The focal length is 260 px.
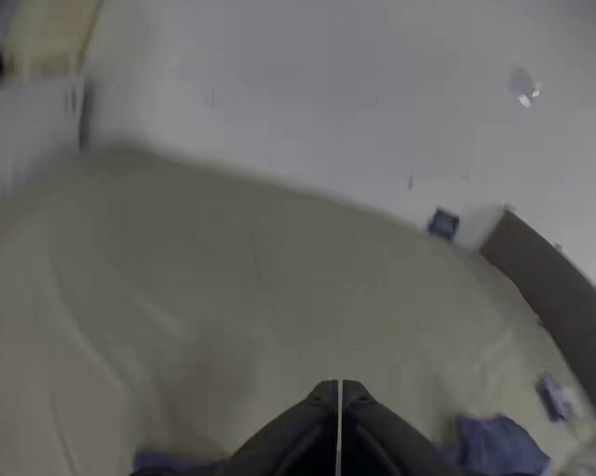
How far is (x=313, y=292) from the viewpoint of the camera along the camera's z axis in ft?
1.584

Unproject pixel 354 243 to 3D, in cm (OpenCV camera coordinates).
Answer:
(15.8, 1.4, 72.0)

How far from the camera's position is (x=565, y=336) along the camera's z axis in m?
0.573

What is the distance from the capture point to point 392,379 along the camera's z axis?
36.5 centimetres

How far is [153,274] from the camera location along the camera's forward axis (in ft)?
1.274

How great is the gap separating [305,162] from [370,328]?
2.695 ft

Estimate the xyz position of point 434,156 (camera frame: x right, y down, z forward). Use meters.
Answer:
(0.605, -0.398, 1.063)

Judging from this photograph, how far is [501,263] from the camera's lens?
1.033 m

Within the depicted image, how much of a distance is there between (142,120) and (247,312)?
1069mm

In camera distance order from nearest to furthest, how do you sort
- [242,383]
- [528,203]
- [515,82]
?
[242,383] < [515,82] < [528,203]

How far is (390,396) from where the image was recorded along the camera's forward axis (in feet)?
1.099

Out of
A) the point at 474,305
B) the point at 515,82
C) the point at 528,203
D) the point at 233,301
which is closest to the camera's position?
the point at 233,301

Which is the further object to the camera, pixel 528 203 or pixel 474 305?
pixel 528 203

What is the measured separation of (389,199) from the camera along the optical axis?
1.183 m

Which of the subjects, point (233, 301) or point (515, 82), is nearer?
point (233, 301)

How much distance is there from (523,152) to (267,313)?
58.28 inches

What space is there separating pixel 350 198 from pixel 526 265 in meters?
0.901

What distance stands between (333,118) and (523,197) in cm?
117.7

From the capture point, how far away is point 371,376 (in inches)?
14.13

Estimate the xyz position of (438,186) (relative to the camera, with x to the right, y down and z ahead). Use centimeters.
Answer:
(66.6, -27.0, 113.6)

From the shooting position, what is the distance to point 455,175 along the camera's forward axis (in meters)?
1.102

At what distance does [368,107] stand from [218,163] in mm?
626

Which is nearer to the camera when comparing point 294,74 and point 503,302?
point 503,302
